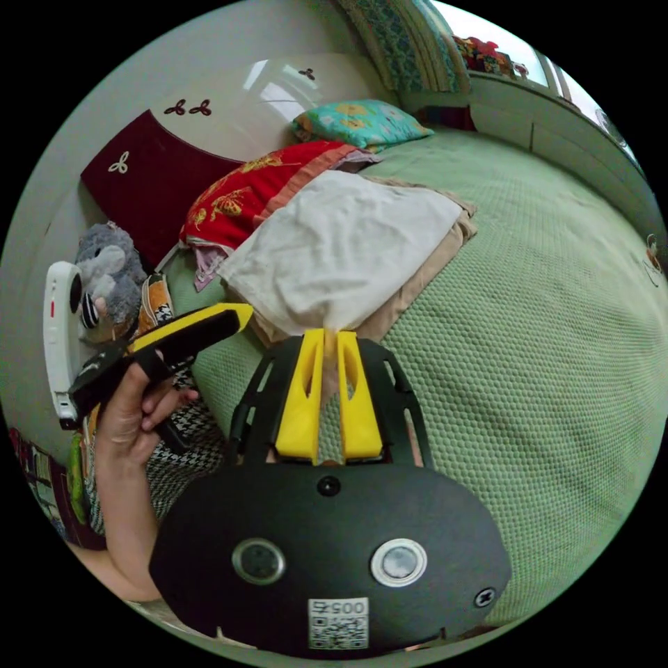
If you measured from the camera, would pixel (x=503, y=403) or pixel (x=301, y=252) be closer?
pixel (x=503, y=403)
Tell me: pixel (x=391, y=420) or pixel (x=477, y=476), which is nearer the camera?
pixel (x=391, y=420)
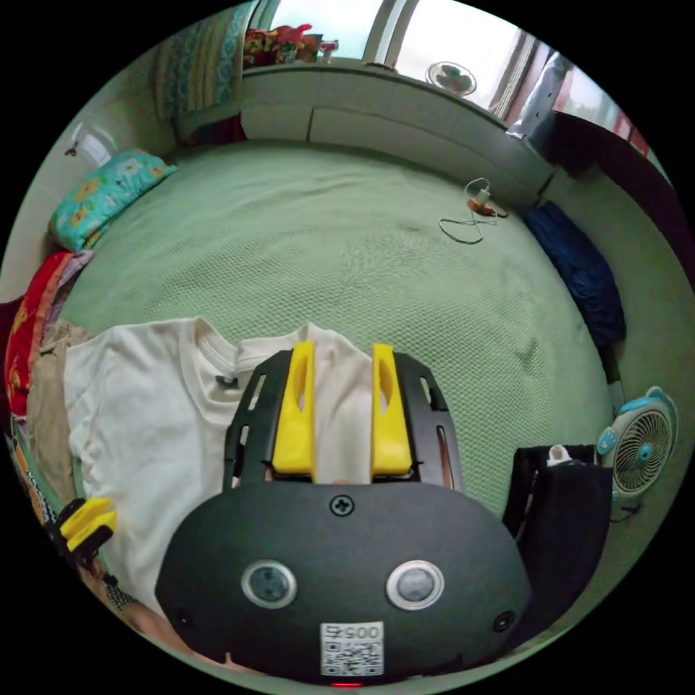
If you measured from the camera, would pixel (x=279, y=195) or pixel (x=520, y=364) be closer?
pixel (x=520, y=364)
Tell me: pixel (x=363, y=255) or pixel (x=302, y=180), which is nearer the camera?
pixel (x=363, y=255)
